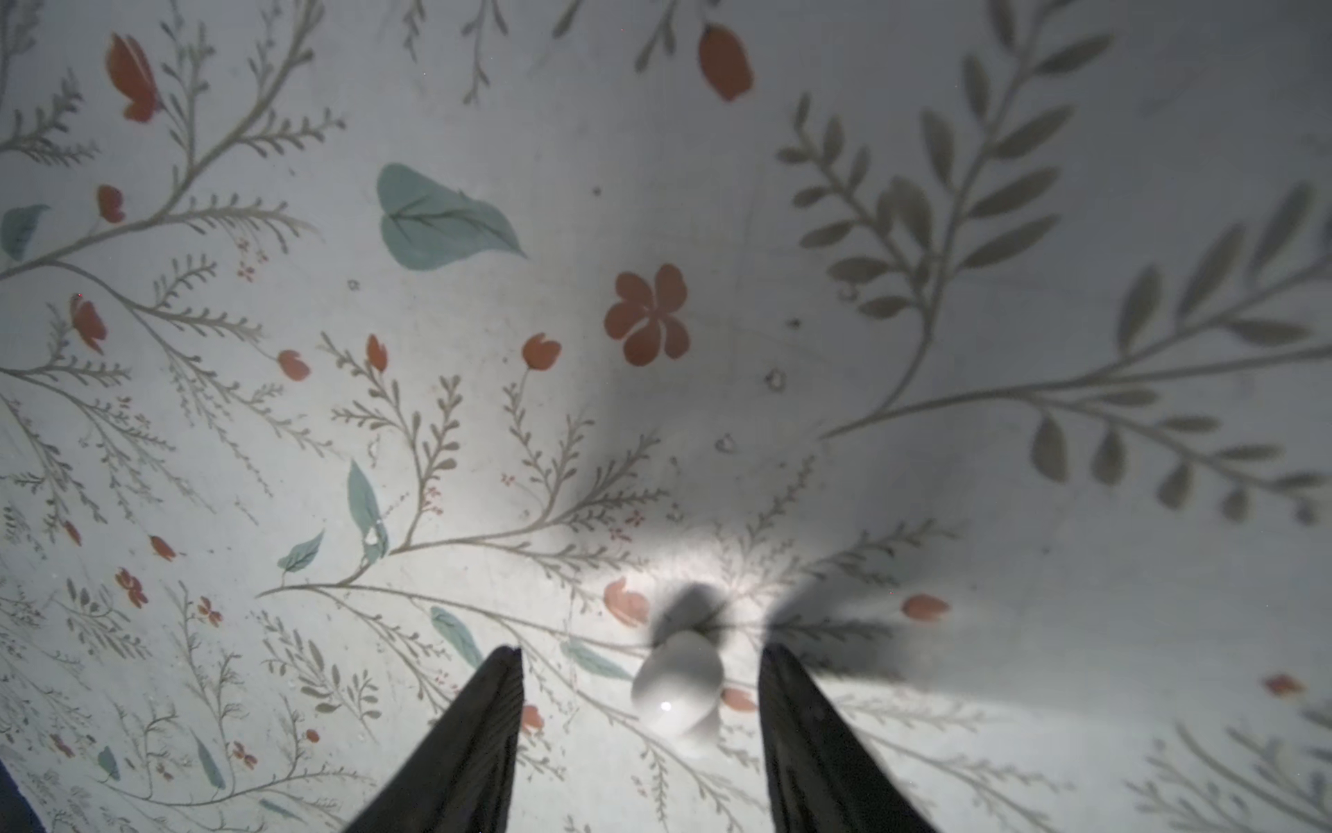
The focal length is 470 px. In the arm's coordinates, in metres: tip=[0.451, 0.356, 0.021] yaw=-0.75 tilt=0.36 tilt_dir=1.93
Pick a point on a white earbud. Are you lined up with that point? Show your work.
White earbud: pixel (678, 682)
Where the gripper would land: (648, 675)
Offset right in the image ~ 0.006 m
Offset up in the image ~ 0.003 m
Image right, in the arm's axes = (cos(yaw), sin(yaw)) = (cos(-0.75), sin(-0.75)) = (0.732, -0.682)
Image up, in the arm's axes = (-sin(yaw), cos(yaw)) = (0.682, 0.732)
Move = offset right * image right + offset up * image up = 0.006 * (0.732, -0.682) + 0.003 * (0.682, 0.732) = (0.006, -0.002) m
New position = tip + move = (0.451, 0.356) + (0.006, -0.002) = (0.457, 0.354) m
Distance to move = sqrt(0.006**2 + (-0.002)**2) = 0.006 m
Lined up (within 0.02 m)? 0.006 < 0.02, so yes
